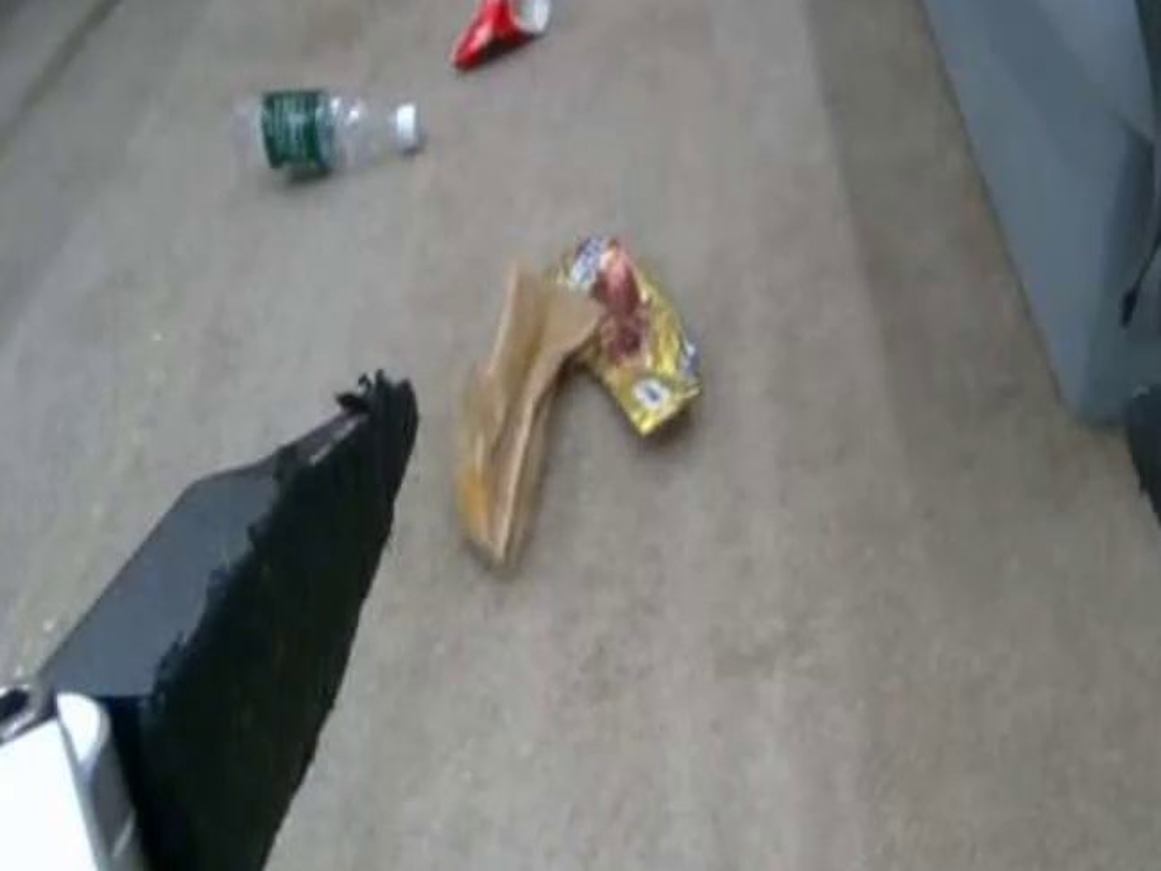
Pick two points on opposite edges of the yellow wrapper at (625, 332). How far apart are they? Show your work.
Physical span ~ 7.5 cm
Edges: (585, 362), (667, 301)
Apparent span = sqrt((667 - 585)**2 + (362 - 301)**2) = 102 px
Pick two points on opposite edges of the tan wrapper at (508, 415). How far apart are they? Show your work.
Physical span ~ 6.3 cm
Edges: (462, 399), (545, 429)
Apparent span = sqrt((545 - 462)**2 + (429 - 399)**2) = 88 px
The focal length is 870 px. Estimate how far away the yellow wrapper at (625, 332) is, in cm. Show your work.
Distance from the camera = focal length * physical span / apparent span = 870 * 7.5 / 102 = 64.0 cm
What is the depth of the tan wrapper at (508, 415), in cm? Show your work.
Distance from the camera = focal length * physical span / apparent span = 870 * 6.3 / 88 = 62.3 cm
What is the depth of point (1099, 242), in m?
0.489
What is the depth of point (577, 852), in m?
0.461
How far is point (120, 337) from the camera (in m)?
0.774
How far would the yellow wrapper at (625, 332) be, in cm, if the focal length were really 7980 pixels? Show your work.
Distance from the camera = focal length * physical span / apparent span = 7980 * 7.5 / 102 = 586.8 cm
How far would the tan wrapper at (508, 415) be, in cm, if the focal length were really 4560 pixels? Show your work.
Distance from the camera = focal length * physical span / apparent span = 4560 * 6.3 / 88 = 326.5 cm
